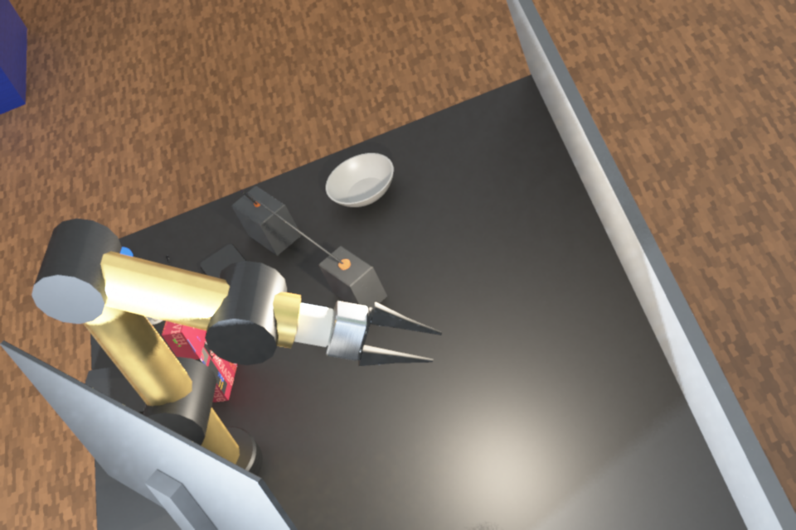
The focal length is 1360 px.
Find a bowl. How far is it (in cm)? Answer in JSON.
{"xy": [360, 180], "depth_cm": 261.3}
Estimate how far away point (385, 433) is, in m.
2.169
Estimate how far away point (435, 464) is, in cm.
209.4
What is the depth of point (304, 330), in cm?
190.1
